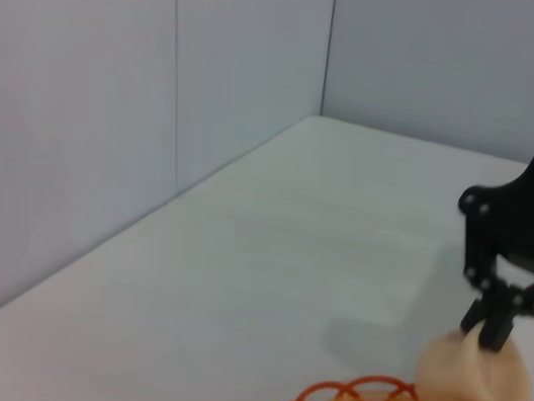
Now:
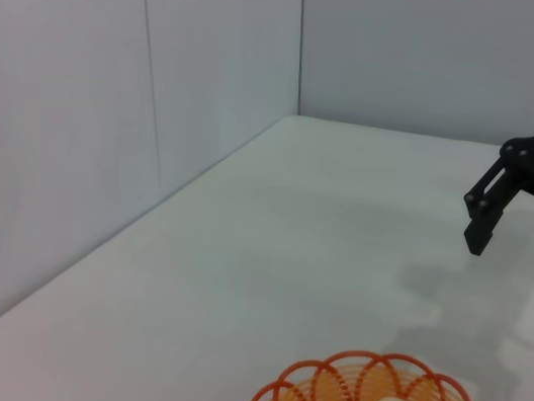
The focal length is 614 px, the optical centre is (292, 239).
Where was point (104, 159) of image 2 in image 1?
[125, 144]
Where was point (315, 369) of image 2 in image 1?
[336, 391]
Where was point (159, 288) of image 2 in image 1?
[170, 284]
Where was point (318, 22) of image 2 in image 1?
[351, 23]
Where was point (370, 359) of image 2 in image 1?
[395, 387]
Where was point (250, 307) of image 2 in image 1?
[264, 313]
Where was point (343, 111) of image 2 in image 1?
[367, 116]
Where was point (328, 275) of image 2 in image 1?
[346, 287]
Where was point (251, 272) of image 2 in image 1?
[266, 276]
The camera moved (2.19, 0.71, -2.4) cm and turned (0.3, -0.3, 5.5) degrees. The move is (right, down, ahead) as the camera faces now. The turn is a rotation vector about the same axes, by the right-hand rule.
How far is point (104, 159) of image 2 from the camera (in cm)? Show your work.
In image 1: (125, 144)
Lens distortion: small
Corrected for the turn = (125, 144) rotated by (-0.3, 0.3, -5.5) degrees = (120, 164)
Disparity in x = 120 - 104 = 16 px
Pixels from centre = 120 - 292 = -172 px
Depth = (focal length * move right - pixels from centre * move ahead) / disparity = (614 * 2.19 - (-172) * (-2.4)) / 16 = (1344.66 - 412.8) / 16 = 931.86 / 16 = 58.2 cm
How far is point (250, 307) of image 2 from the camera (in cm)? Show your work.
In image 1: (264, 313)
Lens distortion: small
Corrected for the turn = (264, 313) rotated by (-0.3, 0.3, -5.5) degrees = (275, 318)
Disparity in x = 275 - 250 = 25 px
Pixels from centre = 275 - 292 = -17 px
Depth = (focal length * move right - pixels from centre * move ahead) / disparity = (614 * 2.19 - (-17) * (-2.4)) / 25 = (1344.66 - 40.8) / 25 = 1303.86 / 25 = 52.2 cm
